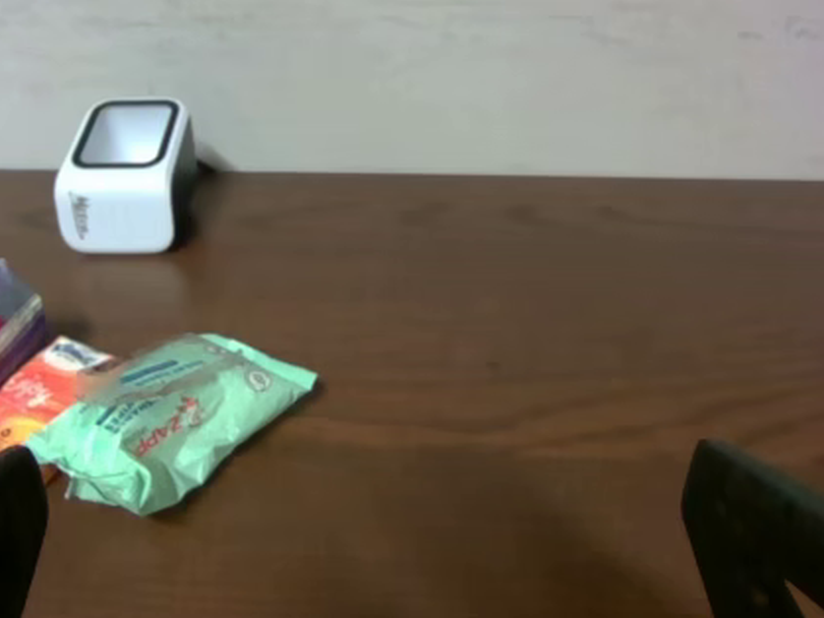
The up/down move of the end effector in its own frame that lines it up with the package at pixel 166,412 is 11.0 cm down.
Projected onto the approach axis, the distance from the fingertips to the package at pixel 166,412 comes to 17.0 cm.
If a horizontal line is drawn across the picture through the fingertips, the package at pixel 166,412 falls above it.
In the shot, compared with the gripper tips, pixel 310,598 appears lower.
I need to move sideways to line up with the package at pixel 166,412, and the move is 8.8 cm left.
